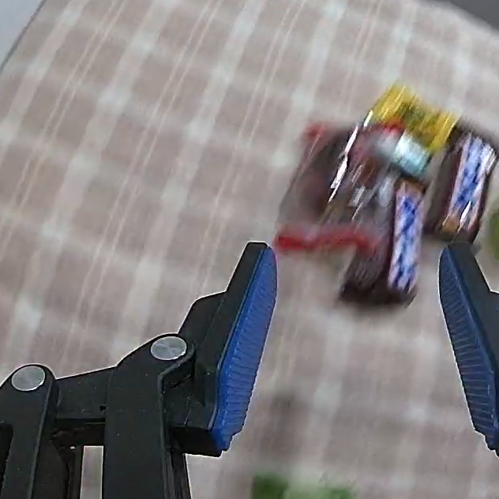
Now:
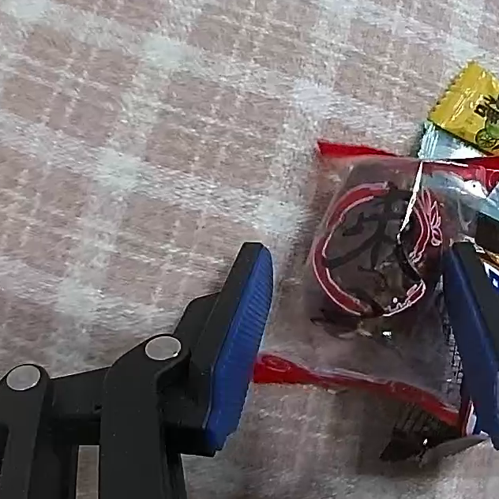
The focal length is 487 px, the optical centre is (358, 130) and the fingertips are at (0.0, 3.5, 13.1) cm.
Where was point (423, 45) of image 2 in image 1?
[367, 74]
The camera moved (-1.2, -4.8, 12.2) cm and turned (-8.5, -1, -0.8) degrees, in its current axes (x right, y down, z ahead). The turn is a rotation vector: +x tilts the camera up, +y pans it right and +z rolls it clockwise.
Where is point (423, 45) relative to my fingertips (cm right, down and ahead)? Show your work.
In image 1: (367, 74)
Lens distortion: small
Without the rotation = (367, 74) rotated by (8.5, 1, 0.8) degrees = (377, -1)
Parallax in x = 377 - 423 = -46 px
Pixels from centre = 377 - 358 = 19 px
Depth = (focal length × move right - pixels from centre × move ahead) / parallax = (487 × (-1.2) - 19 × 12.2) / (-46) = (-584.4 - 231.8) / (-46) = -816.2 / (-46) = 17.7 cm
Right of the camera = (x - centre x) × depth / focal length = (423 - 358) × 17.7 / 487 = 2.4 cm
Down from the camera = (y - centre y) × depth / focal length = (45 - 130) × 17.7 / 487 = -3.1 cm
From the fingertips = (right, down, depth) - fingertips = (2.4, -3.1, 17.7) - (0.0, 3.5, 13.1) = (2.4, -6.6, 4.6) cm
Between the fingers? no
